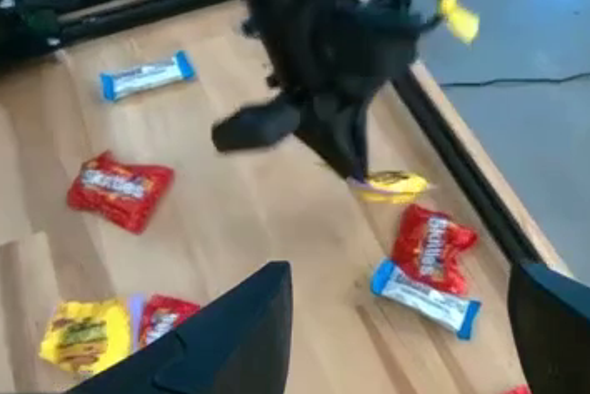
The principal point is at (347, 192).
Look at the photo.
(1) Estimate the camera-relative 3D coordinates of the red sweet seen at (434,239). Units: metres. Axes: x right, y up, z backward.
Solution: (0.067, -0.042, -0.472)
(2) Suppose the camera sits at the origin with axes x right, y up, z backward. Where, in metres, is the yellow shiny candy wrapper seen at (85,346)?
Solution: (-0.211, -0.120, -0.418)
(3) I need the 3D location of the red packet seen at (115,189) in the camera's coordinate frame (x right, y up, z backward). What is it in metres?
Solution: (-0.218, 0.002, -0.488)
